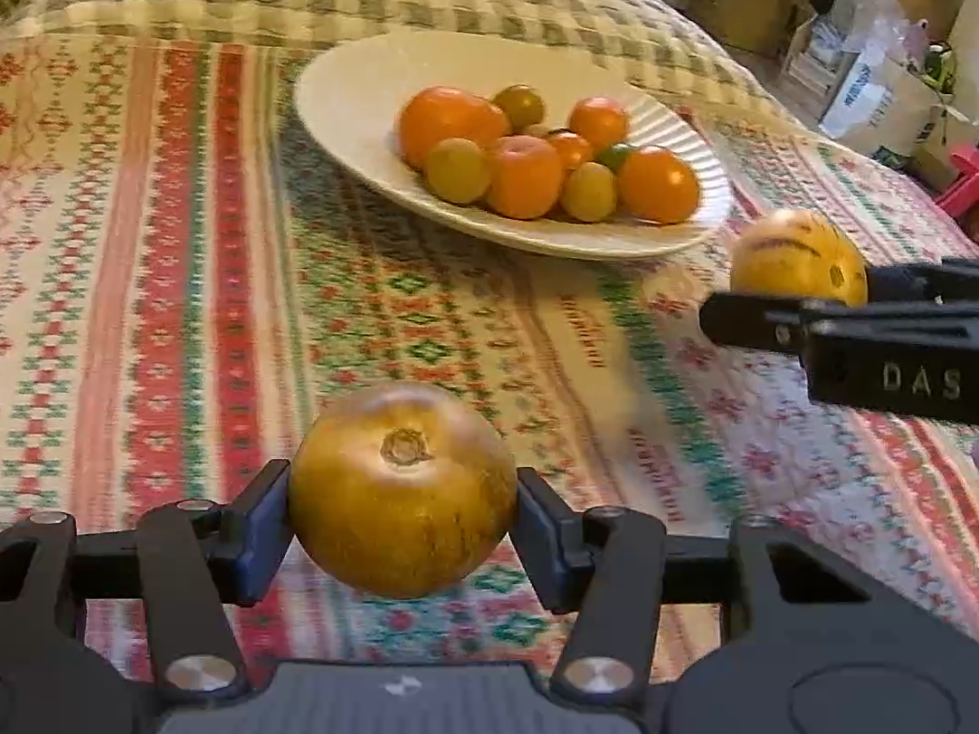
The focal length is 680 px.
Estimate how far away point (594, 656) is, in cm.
6.4
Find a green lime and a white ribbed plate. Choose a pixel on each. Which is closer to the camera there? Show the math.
Green lime: at (459, 175), depth ≈ 26.8 cm
White ribbed plate: at (354, 93), depth ≈ 32.0 cm
Comparison: 26.8 < 32.0
Closer: green lime
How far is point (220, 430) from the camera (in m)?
0.206
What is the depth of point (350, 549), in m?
0.125
